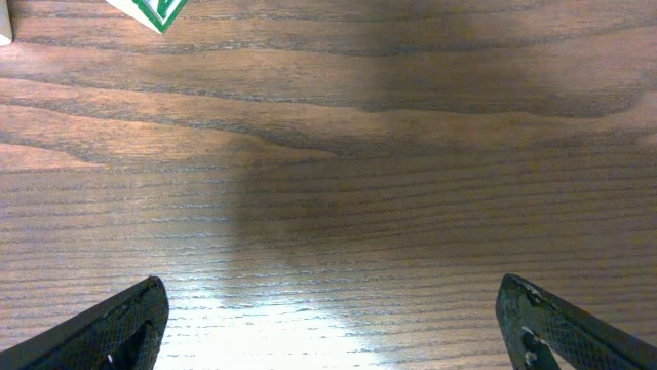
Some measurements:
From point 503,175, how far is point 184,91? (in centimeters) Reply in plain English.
Roughly 14.9 centimeters.
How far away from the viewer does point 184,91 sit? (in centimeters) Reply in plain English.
About 15.1 centimeters.
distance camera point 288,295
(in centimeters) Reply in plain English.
Around 14.3 centimeters.
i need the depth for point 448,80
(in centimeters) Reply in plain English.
Maybe 15.3 centimeters.
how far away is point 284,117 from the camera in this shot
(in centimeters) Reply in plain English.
About 15.1 centimeters from the camera.
